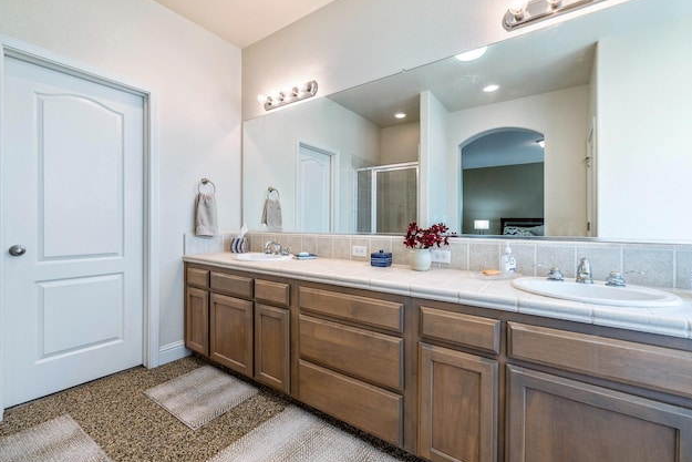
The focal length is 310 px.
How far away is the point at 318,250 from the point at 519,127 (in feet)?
5.07

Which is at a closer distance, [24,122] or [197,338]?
[24,122]

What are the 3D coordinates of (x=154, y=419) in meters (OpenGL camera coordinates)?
(-1.05, -1.04, -1.72)

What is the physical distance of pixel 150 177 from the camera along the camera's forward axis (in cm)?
228

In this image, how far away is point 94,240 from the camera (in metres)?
2.10

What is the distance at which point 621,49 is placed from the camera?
55.9 inches

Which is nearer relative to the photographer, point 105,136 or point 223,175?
point 105,136

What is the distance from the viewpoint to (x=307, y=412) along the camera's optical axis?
5.89 ft

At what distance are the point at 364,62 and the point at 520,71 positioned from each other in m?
0.99

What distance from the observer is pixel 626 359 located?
0.92 m

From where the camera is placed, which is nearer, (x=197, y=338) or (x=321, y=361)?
(x=321, y=361)

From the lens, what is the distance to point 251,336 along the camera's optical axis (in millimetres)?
1949

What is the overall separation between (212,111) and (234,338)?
6.24 feet

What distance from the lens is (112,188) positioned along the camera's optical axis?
2164 millimetres

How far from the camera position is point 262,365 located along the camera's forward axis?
1893 mm

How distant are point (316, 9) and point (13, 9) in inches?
70.6

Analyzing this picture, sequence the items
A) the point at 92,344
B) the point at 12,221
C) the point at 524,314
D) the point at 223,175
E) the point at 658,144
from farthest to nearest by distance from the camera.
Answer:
the point at 223,175, the point at 92,344, the point at 12,221, the point at 658,144, the point at 524,314

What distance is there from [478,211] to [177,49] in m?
2.55

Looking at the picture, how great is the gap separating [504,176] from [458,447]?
4.31 feet

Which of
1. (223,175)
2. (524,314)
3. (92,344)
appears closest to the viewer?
(524,314)

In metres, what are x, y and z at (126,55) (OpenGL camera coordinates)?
(-1.53, 1.22, -2.18)

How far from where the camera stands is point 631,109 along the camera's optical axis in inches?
54.4

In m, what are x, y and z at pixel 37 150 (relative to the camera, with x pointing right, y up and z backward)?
(-1.84, 0.48, -1.86)
